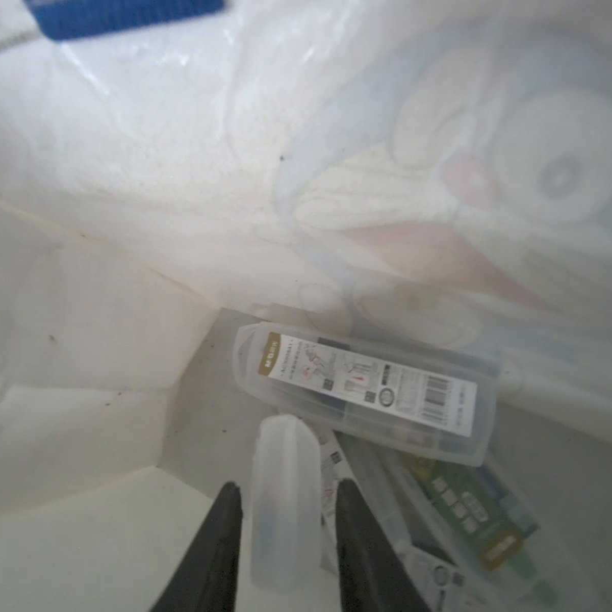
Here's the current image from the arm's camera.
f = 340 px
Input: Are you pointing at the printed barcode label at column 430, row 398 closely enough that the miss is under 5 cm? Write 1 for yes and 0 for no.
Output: 0
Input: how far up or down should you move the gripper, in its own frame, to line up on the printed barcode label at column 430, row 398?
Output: down 2.6 cm
